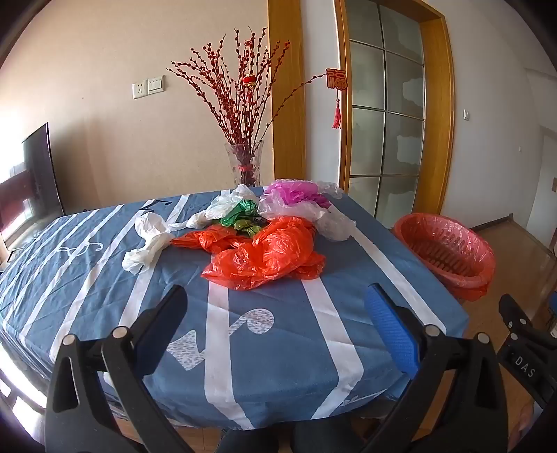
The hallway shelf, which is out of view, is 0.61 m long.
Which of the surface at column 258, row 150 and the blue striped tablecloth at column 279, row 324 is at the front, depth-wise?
The blue striped tablecloth at column 279, row 324
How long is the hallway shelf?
0.61 m
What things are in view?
Plastic bags, striped tablecloth, red basin, vase of red branches, TV, gripper fingers
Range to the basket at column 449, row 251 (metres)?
Roughly 0.468 m
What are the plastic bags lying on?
The striped tablecloth
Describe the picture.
Black gripper fingers reach toward crumpled plastic bags on a table with a blue and white striped cloth, with a red basin to the right and a vase of red branches behind.
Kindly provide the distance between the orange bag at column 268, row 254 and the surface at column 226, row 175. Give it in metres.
Roughly 0.831 m
